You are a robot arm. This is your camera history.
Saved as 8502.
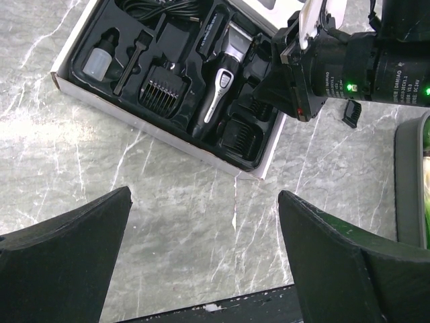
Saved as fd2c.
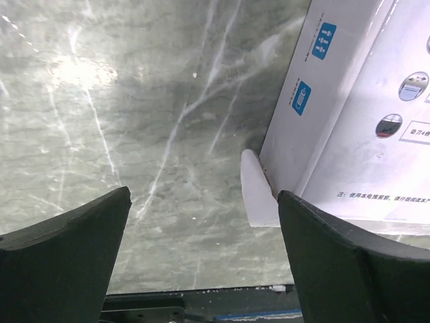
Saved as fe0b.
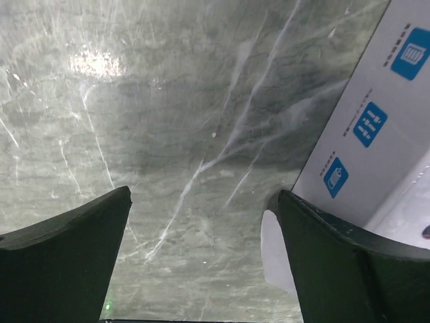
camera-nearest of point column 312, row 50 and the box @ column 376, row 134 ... the box @ column 376, row 134
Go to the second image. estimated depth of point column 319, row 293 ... 9.2 cm
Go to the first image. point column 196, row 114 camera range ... 33.5 cm
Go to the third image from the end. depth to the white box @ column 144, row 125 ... 31.3 cm
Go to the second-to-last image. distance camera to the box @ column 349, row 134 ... 12.8 cm
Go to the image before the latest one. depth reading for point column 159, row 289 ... 29.5 cm
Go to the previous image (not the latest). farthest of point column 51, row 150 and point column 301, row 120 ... point column 51, row 150
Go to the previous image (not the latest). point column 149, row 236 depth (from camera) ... 24.3 cm
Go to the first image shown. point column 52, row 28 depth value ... 30.7 cm
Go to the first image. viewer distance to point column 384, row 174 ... 56.7 cm
